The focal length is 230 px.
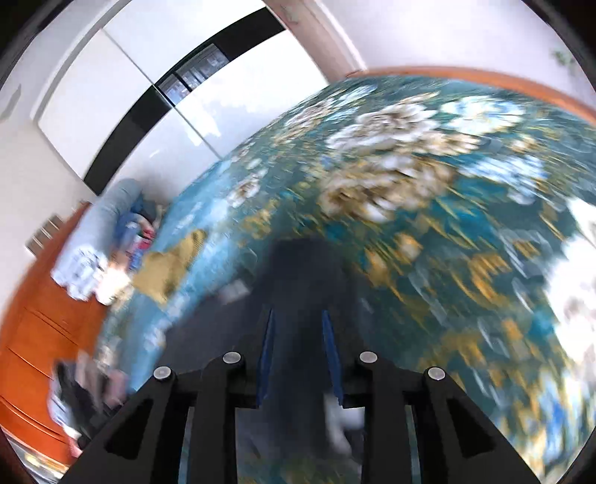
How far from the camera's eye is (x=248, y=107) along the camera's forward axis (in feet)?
4.531

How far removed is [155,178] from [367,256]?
72.61 inches

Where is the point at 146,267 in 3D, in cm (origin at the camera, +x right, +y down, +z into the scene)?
(-46.5, 3.4, 59.6)

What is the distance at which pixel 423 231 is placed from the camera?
0.750ft

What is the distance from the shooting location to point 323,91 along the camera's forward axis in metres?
1.051

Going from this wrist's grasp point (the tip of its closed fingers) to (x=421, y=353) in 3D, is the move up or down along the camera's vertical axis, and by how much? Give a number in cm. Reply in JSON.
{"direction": "down", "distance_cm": 4.4}

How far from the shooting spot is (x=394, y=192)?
292 mm

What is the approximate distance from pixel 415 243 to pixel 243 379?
0.222 m

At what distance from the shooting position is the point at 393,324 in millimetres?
191

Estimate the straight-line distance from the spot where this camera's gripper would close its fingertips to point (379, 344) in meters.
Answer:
0.102

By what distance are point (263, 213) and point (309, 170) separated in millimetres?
138

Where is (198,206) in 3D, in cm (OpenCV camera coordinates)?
(-41.1, -20.8, 87.6)

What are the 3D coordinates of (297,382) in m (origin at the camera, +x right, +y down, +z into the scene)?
(0.000, 0.108, 0.177)

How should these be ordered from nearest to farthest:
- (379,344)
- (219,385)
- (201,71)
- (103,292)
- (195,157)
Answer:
(219,385) → (379,344) → (103,292) → (195,157) → (201,71)

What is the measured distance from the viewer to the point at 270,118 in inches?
57.80

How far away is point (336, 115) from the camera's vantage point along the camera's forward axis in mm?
631

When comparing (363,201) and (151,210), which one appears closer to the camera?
(363,201)

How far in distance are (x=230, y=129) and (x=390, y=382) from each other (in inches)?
69.97

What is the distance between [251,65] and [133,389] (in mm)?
1865

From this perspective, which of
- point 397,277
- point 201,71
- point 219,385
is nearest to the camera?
point 219,385

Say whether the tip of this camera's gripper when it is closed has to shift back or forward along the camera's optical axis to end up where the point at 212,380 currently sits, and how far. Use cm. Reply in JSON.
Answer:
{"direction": "back", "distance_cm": 6.6}

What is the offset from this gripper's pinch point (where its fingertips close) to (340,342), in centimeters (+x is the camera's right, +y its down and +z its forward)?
(1.6, -0.3, -4.5)

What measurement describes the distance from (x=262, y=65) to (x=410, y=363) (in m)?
1.814

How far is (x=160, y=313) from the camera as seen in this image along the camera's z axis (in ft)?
1.715

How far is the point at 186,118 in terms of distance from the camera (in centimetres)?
130.5

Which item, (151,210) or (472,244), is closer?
(472,244)

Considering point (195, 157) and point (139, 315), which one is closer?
point (139, 315)
